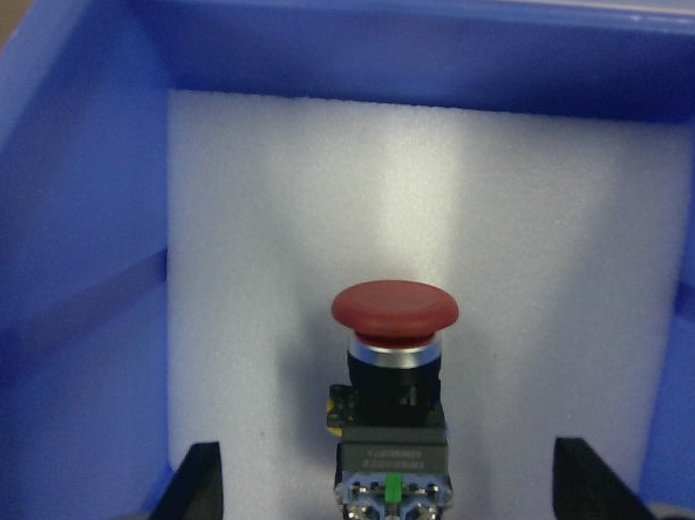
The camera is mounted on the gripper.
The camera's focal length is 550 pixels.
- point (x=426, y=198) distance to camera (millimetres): 183
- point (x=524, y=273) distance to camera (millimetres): 187
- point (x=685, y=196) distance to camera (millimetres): 181
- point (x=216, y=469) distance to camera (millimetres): 141
